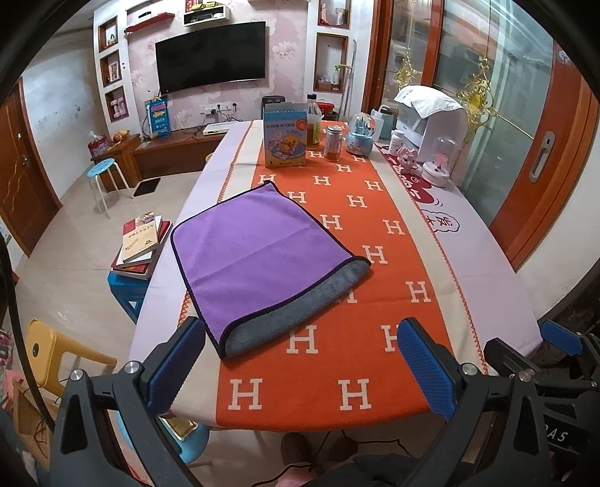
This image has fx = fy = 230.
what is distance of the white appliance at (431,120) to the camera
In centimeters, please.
59.5 cm.

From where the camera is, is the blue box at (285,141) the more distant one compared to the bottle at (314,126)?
No.

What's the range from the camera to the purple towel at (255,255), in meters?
0.424 m.

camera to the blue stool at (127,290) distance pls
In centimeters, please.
68.7 cm.

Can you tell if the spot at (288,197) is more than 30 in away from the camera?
No.

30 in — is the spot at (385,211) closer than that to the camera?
Yes.

